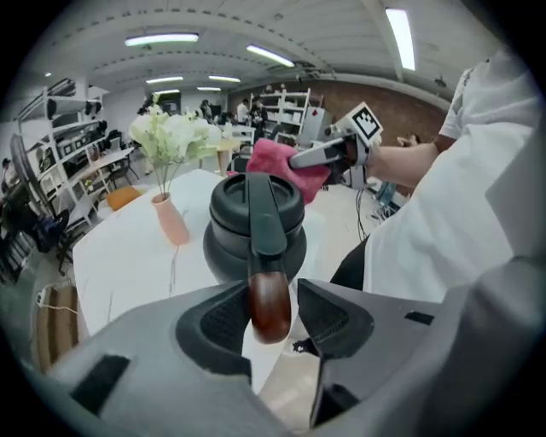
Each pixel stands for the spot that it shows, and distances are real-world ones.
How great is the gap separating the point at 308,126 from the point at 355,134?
3.780 metres

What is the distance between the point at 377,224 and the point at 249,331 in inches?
99.45

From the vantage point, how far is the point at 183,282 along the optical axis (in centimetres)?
22.6

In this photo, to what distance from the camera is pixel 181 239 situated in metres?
0.286

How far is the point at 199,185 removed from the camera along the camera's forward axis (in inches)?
19.99

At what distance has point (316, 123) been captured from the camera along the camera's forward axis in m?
2.813

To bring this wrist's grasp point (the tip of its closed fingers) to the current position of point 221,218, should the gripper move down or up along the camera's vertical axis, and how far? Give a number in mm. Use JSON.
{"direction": "up", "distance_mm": 52}

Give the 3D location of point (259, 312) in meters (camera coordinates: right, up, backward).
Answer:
(-0.008, -0.059, -0.068)

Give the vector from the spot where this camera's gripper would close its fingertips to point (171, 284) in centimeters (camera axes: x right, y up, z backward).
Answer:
(-22.7, -9.2, -10.6)

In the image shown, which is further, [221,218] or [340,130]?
[340,130]

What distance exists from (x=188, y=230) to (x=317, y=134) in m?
3.699

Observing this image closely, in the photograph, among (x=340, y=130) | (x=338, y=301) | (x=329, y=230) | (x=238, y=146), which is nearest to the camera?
(x=338, y=301)

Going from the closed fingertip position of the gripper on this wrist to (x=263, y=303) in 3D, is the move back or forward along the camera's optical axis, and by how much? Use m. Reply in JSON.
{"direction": "back", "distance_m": 0.041}

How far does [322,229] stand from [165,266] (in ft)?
1.493

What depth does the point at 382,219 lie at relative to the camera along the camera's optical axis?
6.545 ft

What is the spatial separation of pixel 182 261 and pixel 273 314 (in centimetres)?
29.4

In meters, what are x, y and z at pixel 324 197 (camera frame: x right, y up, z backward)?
(0.941, 0.360, -2.244)

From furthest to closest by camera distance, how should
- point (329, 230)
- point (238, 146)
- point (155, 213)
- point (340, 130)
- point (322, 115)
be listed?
point (322, 115) → point (329, 230) → point (238, 146) → point (155, 213) → point (340, 130)

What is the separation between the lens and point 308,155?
0.199m

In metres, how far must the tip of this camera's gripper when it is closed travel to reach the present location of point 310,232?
0.305

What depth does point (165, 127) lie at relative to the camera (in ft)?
0.470

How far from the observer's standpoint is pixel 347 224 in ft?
5.832

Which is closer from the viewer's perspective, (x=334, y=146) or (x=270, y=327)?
(x=270, y=327)

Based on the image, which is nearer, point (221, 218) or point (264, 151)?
point (221, 218)

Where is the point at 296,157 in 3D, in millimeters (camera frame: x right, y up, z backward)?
(39, 101, -204)

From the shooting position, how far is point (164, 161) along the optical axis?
0.619 feet

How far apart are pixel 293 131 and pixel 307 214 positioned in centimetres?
415.7
